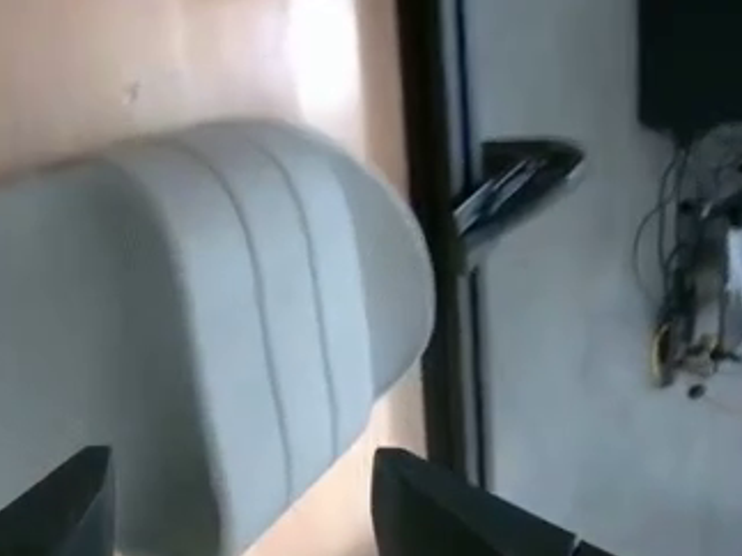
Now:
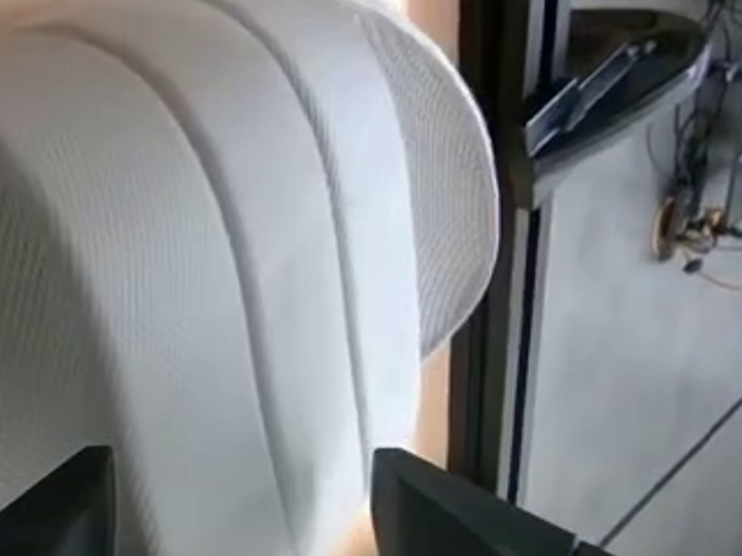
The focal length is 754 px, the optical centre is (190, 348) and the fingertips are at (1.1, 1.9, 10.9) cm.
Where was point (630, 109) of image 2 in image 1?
[539, 201]
